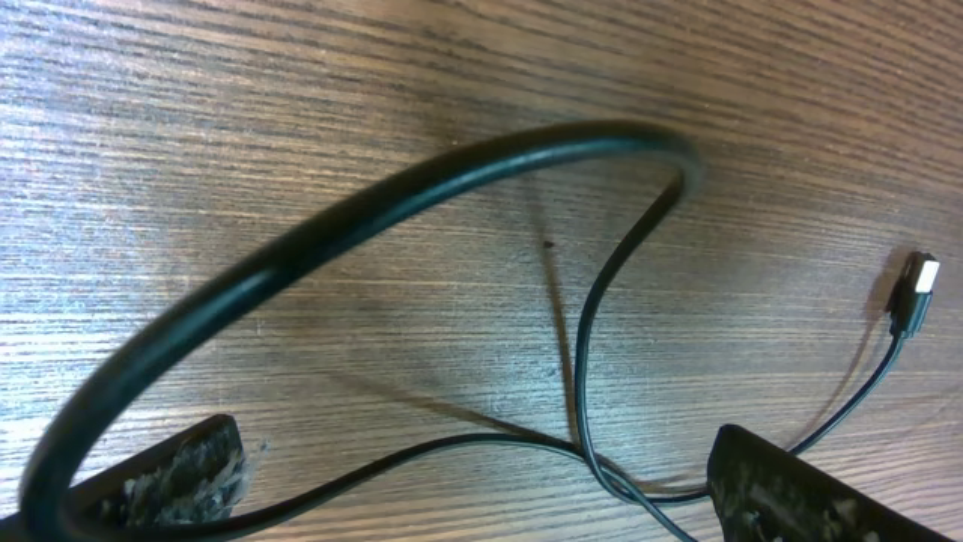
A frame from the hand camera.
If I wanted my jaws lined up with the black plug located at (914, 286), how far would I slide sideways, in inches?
right 6.6in
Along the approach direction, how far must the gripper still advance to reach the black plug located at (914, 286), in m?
around 0.095m
